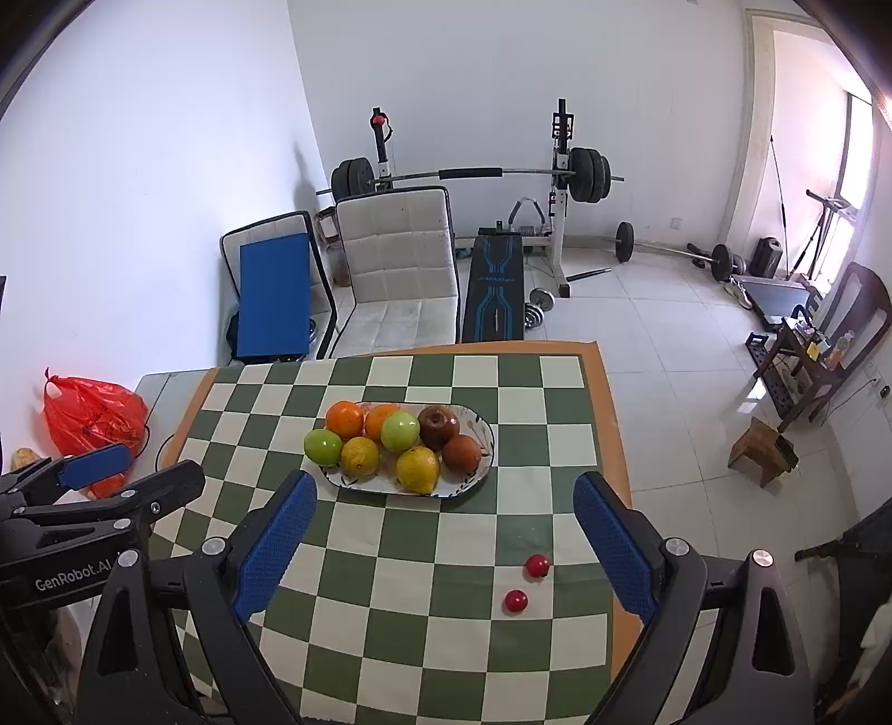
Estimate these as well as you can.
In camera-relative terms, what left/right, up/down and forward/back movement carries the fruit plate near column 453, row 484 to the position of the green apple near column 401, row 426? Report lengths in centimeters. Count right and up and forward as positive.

[-7.3, 8.8, -1.8]

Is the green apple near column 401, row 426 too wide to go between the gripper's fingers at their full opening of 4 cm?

Yep

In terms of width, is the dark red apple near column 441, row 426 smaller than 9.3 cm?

Yep

